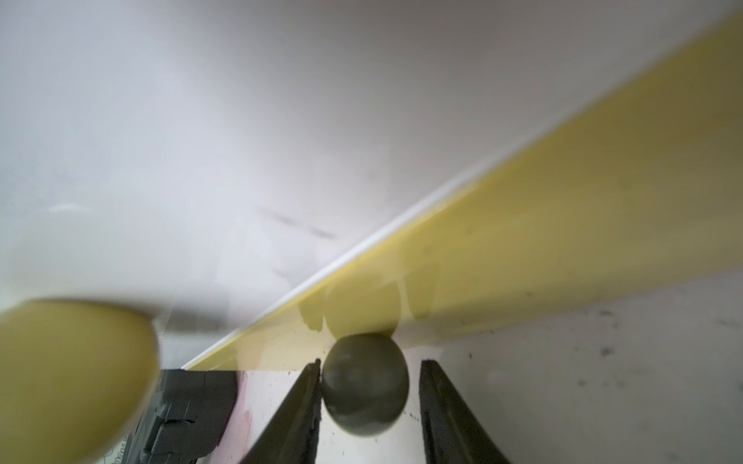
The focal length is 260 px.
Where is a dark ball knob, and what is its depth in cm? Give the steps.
Location: (364, 381)
Edge pixels: (322, 385), (409, 385)
Size in pixels = 409 - 322 = 87 px
Physical size ~ 2.7 cm
Distance from the camera = focal length * physical size / size in pixels = 260 * 2.7 / 87 = 8.1 cm
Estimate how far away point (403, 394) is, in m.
0.079
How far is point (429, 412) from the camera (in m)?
0.081
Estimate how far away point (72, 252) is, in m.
0.037
